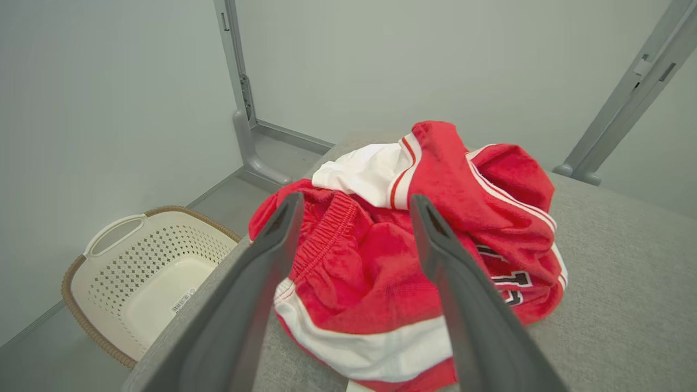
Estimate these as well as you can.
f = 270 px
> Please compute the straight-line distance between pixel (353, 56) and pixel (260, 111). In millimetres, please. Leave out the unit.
445
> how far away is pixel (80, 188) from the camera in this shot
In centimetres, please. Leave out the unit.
44.0
